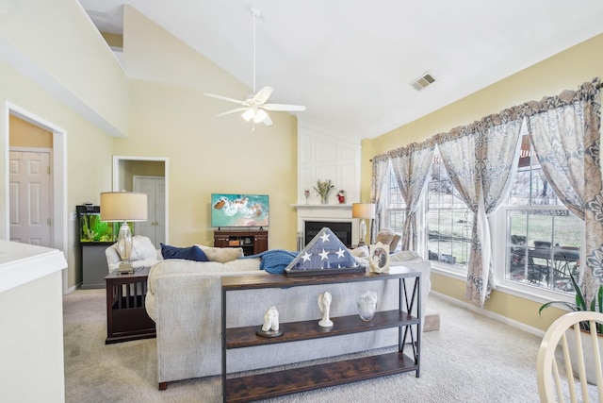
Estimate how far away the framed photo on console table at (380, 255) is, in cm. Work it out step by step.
Edge pixels: (379, 242), (378, 273)
Actual size ≈ 23.5 cm
Apparent size = √((379 − 378)² + (273 − 242)²) = 31 px
Focal length ≈ 290 px
Depth = focal length × actual size ÷ apparent size = 290 × 23.5 ÷ 31 = 219.8 cm
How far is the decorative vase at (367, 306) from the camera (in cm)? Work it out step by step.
Edge pixels: (369, 291), (364, 321)
Actual size ≈ 21.9 cm
Apparent size = √((369 − 364)² + (321 − 291)²) = 30 px
Depth = focal length × actual size ÷ apparent size = 290 × 21.9 ÷ 30 = 211.7 cm
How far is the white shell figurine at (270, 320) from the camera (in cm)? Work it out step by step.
Edge pixels: (274, 306), (274, 331)
Actual size ≈ 16.9 cm
Apparent size = 331 − 306 = 25 px
Depth = focal length × actual size ÷ apparent size = 290 × 16.9 ÷ 25 = 196.0 cm
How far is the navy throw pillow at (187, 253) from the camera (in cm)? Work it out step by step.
Edge pixels: (161, 251), (206, 254)
Actual size ≈ 37.5 cm
Apparent size = √((206 − 161)² + (254 − 251)²) = 45 px
Depth = focal length × actual size ÷ apparent size = 290 × 37.5 ÷ 45 = 241.7 cm
